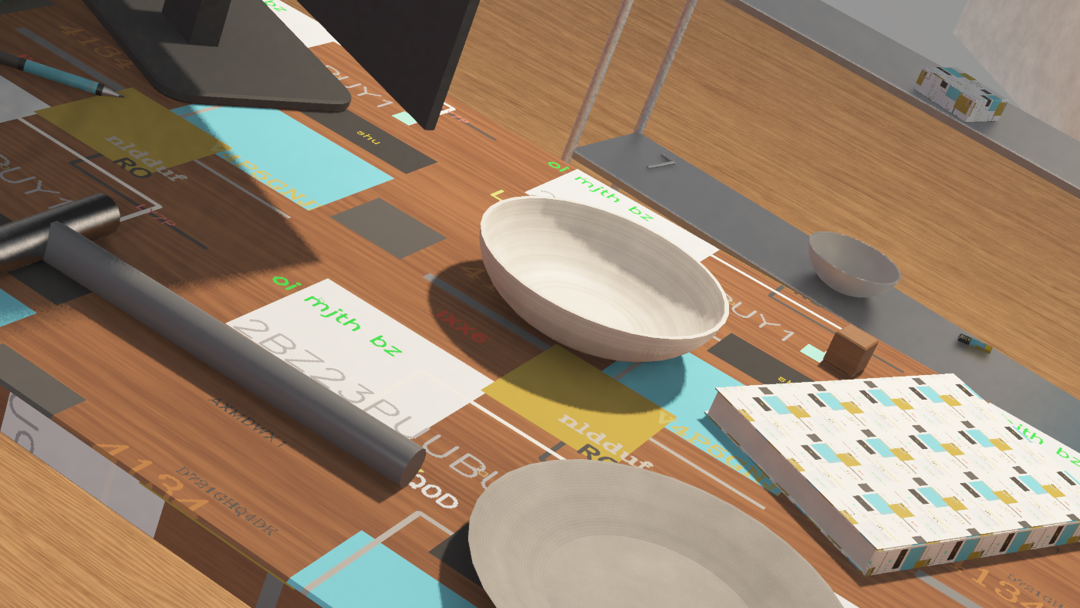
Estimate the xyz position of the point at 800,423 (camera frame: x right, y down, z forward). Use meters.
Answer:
(0.171, 0.078, 1.191)

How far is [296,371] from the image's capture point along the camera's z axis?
40.22 inches

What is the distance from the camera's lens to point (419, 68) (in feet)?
3.97

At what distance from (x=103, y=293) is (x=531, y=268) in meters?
0.34

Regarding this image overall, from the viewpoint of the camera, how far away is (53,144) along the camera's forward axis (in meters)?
1.21

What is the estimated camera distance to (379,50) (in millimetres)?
1246

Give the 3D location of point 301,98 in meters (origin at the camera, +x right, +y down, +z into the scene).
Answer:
(-0.184, -0.158, 1.391)

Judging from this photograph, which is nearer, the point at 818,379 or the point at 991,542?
the point at 991,542

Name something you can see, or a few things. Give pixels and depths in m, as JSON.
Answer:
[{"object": "book", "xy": [902, 468], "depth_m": 1.186}, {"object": "block", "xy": [850, 350], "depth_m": 1.321}]

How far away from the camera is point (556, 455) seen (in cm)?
109.1

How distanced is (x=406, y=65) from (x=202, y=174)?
16.2 cm

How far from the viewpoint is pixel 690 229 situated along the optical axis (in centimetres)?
235.1

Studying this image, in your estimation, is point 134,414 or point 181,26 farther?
point 181,26

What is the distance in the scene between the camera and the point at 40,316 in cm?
102.7

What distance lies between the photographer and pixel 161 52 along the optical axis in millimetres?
1374

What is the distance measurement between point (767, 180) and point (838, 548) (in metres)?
3.25

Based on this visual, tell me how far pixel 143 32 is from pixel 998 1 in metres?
4.92
